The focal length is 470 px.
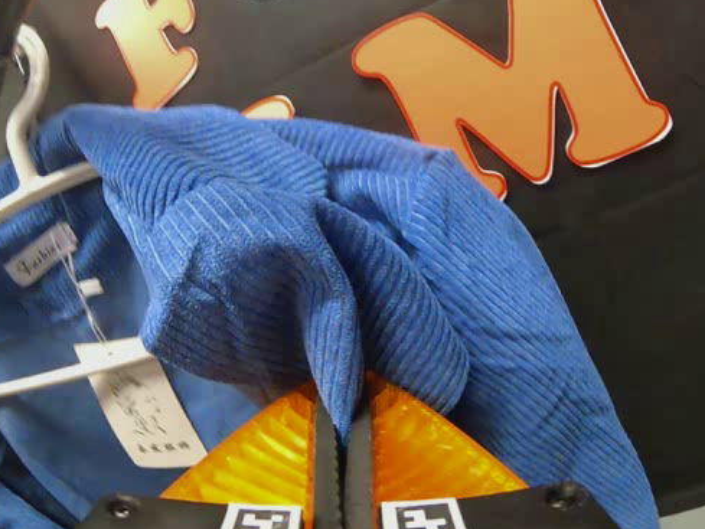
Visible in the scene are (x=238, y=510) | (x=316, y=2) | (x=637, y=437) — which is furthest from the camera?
(x=637, y=437)

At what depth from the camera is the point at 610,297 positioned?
0.61 meters

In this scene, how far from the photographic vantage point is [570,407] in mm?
147

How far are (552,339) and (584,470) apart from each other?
61mm

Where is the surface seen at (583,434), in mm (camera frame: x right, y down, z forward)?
(83, 75, 144)

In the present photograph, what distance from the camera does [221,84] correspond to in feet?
2.26

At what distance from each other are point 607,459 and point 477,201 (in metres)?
0.13

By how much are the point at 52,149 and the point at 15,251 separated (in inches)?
2.48

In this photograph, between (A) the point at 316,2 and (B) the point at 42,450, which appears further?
(A) the point at 316,2

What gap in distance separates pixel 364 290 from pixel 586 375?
3.66 inches

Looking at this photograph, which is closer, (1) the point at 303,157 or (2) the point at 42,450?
(1) the point at 303,157

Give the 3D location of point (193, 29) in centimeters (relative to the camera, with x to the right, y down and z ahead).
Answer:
(-28.1, -45.7, 67.6)

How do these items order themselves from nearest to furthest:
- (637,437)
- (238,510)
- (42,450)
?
1. (238,510)
2. (42,450)
3. (637,437)

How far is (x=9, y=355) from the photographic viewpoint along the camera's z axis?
8.02 inches

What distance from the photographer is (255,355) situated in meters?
0.14

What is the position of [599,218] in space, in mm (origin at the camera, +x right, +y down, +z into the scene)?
(339, -57, 570)

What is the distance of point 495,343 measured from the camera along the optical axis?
15.2 cm

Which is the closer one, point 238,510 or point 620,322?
point 238,510

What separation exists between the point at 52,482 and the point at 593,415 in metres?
0.29

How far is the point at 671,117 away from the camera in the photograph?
1.560ft

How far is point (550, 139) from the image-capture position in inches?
21.44

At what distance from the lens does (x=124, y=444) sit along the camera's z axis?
21.5cm

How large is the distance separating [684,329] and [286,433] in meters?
0.73
